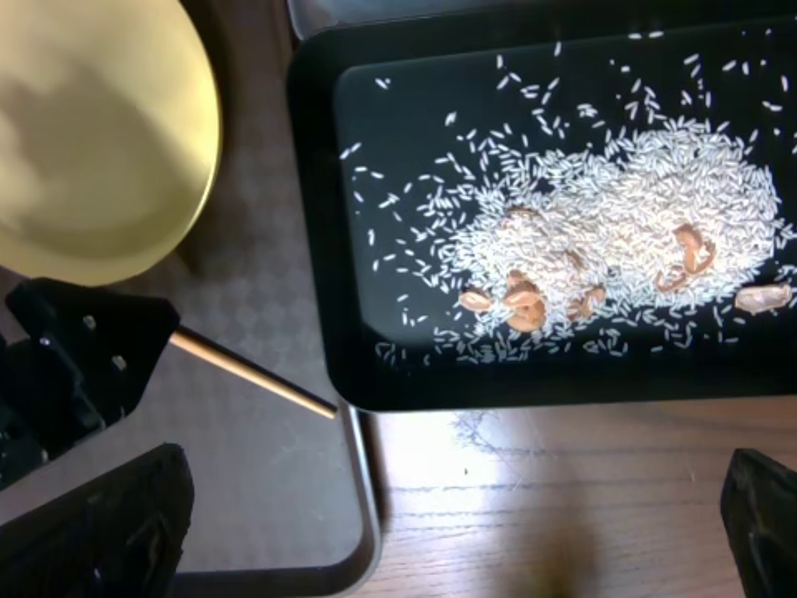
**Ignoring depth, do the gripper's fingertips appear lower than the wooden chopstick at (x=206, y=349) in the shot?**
Yes.

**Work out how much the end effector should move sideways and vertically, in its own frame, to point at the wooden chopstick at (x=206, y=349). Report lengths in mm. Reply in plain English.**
The in-plane displacement from the gripper axis to the wooden chopstick at (x=206, y=349) amounts to 148mm left and 92mm down.

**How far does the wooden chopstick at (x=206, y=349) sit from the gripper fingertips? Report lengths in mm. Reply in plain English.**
The wooden chopstick at (x=206, y=349) sits 271mm from the gripper's fingertips.

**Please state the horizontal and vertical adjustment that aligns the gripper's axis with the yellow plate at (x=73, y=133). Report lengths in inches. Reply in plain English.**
To center the yellow plate at (x=73, y=133) on the tool axis, the gripper moves 8.4in left and 1.2in up.

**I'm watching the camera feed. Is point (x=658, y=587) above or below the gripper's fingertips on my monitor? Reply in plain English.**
In the image, point (x=658, y=587) is below the gripper's fingertips.

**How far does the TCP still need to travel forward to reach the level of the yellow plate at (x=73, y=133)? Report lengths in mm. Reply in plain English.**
Along the tool axis, the yellow plate at (x=73, y=133) sits beyond the tool tip by 238mm.

